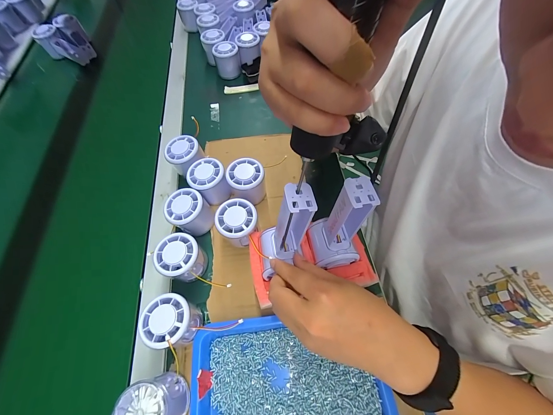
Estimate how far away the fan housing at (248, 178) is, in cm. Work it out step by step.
Edge pixels: (253, 158), (253, 204)
Physical size ≈ 7.4 cm
Apparent size = 204 − 158 = 46 px
Focal length ≈ 240 px
Distance = focal length × physical size ÷ apparent size = 240 × 7.4 ÷ 46 = 38.6 cm
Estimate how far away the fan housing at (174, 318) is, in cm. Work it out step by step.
Edge pixels: (138, 322), (202, 322)
Physical size ≈ 7.9 cm
Apparent size = 202 − 138 = 64 px
Distance = focal length × physical size ÷ apparent size = 240 × 7.9 ÷ 64 = 29.6 cm
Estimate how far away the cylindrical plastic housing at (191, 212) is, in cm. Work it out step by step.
Edge pixels: (167, 198), (213, 224)
Physical size ≈ 8.0 cm
Apparent size = √((213 − 167)² + (224 − 198)²) = 53 px
Distance = focal length × physical size ÷ apparent size = 240 × 8.0 ÷ 53 = 36.2 cm
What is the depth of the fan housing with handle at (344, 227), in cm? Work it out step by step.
Edge pixels: (362, 176), (325, 268)
Physical size ≈ 11.1 cm
Apparent size = √((362 − 325)² + (268 − 176)²) = 99 px
Distance = focal length × physical size ÷ apparent size = 240 × 11.1 ÷ 99 = 26.9 cm
